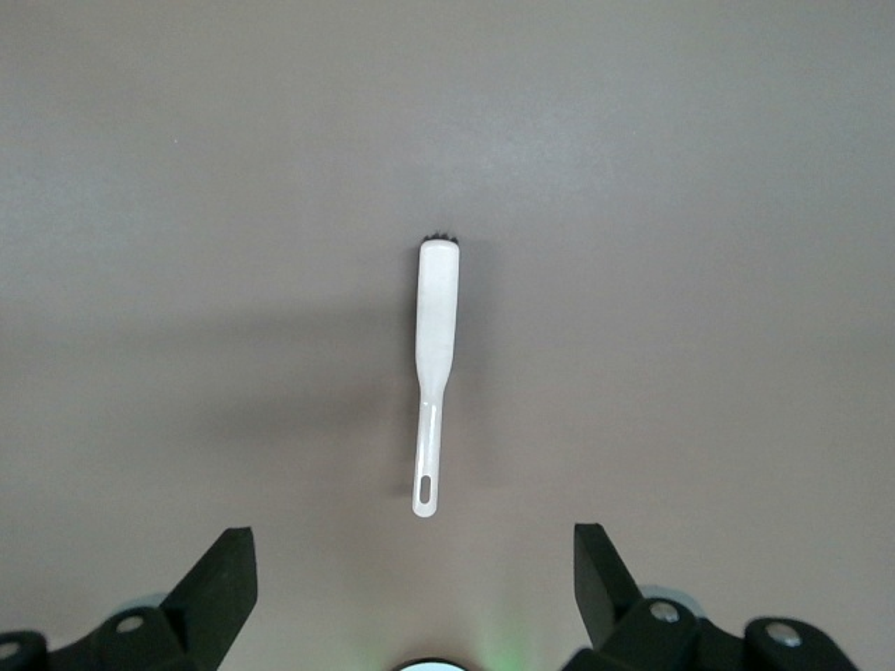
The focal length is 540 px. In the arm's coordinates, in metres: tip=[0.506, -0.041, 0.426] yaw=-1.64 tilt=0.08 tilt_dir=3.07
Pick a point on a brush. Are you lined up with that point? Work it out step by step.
Brush: at (437, 322)
Spot straight below the gripper: (436, 322)
Gap right in the picture ≈ 0.001 m
Gap up in the picture ≈ 0.000 m
Picture right, in the arm's axes = (cos(yaw), sin(yaw)) = (cos(-1.64), sin(-1.64)) = (-0.069, -0.998)
Picture up, in the arm's axes = (-sin(yaw), cos(yaw)) = (0.998, -0.069)
Move = gap right × picture right + gap up × picture up = 0.001 × (-0.069, -0.998) + 0.000 × (0.998, -0.069) = (0.000, -0.001) m
New position = tip + move = (0.506, -0.041) + (0.000, -0.001) = (0.506, -0.042) m
Length of the move = √(0.000² + (-0.001)²) = 0.001 m
Lined up (within 0.02 m)? 0.001 < 0.02, so yes
